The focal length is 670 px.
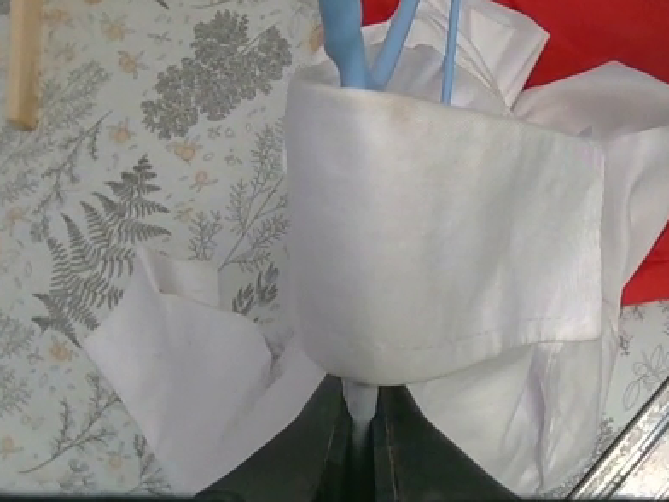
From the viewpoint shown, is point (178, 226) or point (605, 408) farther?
point (178, 226)

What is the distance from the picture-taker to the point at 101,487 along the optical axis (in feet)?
1.59

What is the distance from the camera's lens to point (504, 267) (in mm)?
124

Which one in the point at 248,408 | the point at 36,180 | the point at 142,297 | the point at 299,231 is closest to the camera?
the point at 299,231

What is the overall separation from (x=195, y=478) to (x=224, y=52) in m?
0.33

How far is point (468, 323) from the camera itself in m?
0.12

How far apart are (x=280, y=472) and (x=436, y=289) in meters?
0.04

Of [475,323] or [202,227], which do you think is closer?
[475,323]

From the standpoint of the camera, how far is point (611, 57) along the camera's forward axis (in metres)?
0.47

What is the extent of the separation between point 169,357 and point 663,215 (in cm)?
35.5

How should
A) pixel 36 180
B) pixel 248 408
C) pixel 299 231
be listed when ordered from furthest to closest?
pixel 36 180
pixel 248 408
pixel 299 231

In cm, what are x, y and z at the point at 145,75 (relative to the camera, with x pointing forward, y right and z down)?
(56.3, -15.4, -14.3)

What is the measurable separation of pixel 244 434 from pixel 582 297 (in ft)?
1.19

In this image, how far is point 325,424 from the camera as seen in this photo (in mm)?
103

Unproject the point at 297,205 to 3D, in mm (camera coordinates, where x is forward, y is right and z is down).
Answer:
(104, -6, -7)

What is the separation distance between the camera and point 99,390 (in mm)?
503

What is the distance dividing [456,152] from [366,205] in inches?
0.79

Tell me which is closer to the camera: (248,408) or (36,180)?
(248,408)

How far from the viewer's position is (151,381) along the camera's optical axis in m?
0.50

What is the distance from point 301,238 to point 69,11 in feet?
1.89

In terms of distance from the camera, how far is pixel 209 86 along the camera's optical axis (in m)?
0.55

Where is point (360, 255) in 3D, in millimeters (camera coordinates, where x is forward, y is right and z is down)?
(99, 4, 1)

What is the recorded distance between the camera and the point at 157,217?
1.735ft
